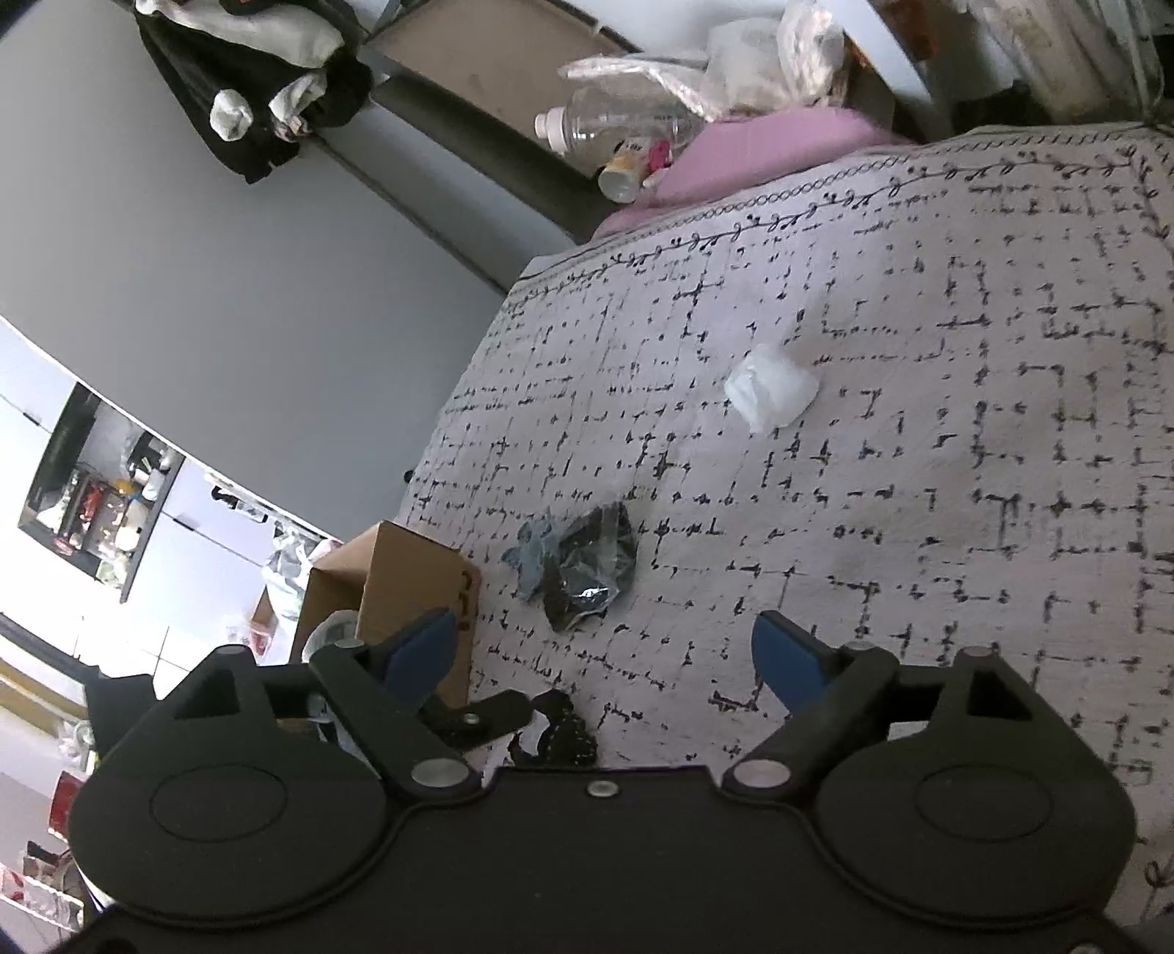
the depth at the white wad seen at (770, 390) (m)?
0.276 metres
is the white wad seen at (770, 390) thinner than 0.028 metres across
no
